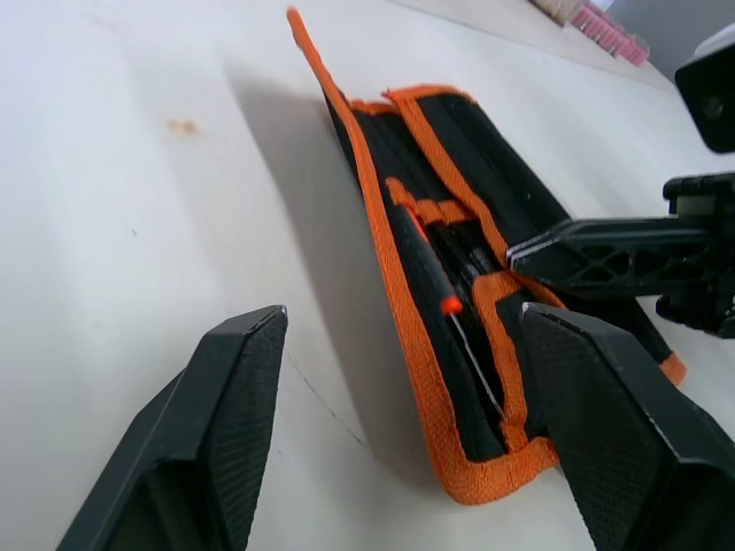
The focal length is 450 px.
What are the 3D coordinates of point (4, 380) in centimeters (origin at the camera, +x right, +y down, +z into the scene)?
(-7.3, 2.1, 8.9)

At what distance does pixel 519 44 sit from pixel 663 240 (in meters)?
0.311

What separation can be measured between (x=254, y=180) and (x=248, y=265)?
36 millimetres

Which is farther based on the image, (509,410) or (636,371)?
(509,410)

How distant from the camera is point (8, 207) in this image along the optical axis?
10.9 centimetres

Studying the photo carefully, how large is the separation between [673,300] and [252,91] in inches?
7.27

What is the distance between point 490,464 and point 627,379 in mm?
58

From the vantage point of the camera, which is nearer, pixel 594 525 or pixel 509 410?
pixel 594 525

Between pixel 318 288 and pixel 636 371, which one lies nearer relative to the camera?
pixel 636 371

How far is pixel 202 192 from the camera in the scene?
140 mm

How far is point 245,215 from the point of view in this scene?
142 mm

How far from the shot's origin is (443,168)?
187 millimetres

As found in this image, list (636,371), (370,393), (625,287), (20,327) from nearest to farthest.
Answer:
(636,371) < (20,327) < (370,393) < (625,287)

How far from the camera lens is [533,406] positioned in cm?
12.7

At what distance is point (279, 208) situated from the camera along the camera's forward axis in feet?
0.495

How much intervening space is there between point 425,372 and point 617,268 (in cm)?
9.0

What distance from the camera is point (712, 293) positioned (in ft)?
0.515

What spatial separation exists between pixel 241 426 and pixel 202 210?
3.32 inches

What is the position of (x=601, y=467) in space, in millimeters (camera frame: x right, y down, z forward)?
(36, 30, 68)

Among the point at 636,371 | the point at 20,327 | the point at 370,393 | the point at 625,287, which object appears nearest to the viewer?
the point at 636,371

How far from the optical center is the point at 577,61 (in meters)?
0.452

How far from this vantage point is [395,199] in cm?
15.3

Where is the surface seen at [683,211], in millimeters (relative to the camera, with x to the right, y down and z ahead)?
(121, -24, 170)
